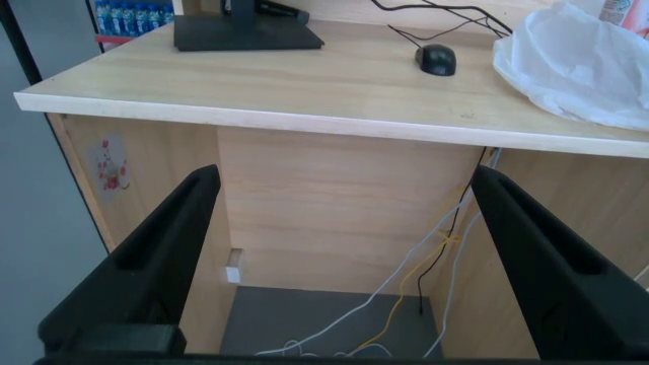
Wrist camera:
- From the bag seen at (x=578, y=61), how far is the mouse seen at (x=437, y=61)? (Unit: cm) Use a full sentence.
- The vector from the bag seen at (x=578, y=61) to the mouse seen at (x=437, y=61) has a length of 16.3 cm.
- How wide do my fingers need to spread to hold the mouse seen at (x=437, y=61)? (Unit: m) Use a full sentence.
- The physical width of the mouse seen at (x=437, y=61) comes out to 0.055 m.
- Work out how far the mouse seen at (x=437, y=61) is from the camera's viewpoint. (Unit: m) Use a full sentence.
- Relative to the camera, the mouse seen at (x=437, y=61) sits at a depth of 0.457 m.
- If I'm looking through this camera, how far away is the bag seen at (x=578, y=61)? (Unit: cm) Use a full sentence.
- Along the camera's viewing axis, the bag seen at (x=578, y=61) is 34.7 cm out.
